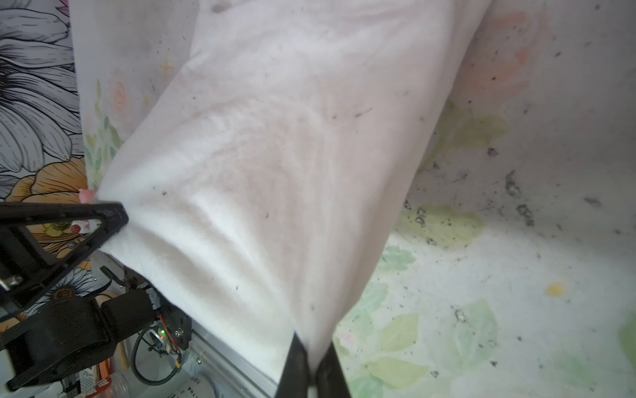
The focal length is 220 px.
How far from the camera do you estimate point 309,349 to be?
0.255 ft

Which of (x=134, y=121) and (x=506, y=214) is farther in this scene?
(x=134, y=121)

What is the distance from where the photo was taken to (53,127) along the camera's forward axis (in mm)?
449

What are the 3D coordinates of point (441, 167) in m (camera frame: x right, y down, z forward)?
(0.086, -0.026, 0.149)

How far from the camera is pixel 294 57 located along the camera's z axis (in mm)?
129

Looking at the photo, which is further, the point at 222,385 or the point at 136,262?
the point at 222,385

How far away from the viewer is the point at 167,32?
0.893ft

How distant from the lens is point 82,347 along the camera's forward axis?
27.3 cm

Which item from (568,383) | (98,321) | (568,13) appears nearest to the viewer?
(568,13)

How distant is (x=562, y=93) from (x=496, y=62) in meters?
0.035

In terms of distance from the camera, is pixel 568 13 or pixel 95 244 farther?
pixel 95 244

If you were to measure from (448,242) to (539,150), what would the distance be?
0.069 meters

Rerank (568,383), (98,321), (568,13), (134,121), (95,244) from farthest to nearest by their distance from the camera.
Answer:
(134,121) > (98,321) > (95,244) > (568,383) > (568,13)

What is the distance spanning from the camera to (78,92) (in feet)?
1.445

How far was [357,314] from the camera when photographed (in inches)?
7.78

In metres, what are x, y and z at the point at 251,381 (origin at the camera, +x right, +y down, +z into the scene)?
(-0.080, 0.210, 0.290)

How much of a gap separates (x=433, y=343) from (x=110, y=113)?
0.551 meters

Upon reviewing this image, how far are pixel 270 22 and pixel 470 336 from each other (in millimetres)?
239

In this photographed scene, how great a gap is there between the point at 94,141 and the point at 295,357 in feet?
1.909

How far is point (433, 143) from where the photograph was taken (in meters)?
0.149

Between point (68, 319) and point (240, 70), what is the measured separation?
1.179 ft

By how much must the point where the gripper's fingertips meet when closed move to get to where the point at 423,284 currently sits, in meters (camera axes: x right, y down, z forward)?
(0.083, 0.002, 0.072)

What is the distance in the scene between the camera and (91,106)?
42.1cm

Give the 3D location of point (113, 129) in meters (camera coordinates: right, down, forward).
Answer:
(-0.348, -0.130, 0.387)

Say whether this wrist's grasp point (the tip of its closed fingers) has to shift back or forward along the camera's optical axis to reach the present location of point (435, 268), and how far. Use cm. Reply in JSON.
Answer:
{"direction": "forward", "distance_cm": 6.6}

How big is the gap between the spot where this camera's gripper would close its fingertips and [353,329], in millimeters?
126

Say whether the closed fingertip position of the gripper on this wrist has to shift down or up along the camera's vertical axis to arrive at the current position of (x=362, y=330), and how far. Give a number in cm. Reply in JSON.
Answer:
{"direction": "down", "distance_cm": 5.0}
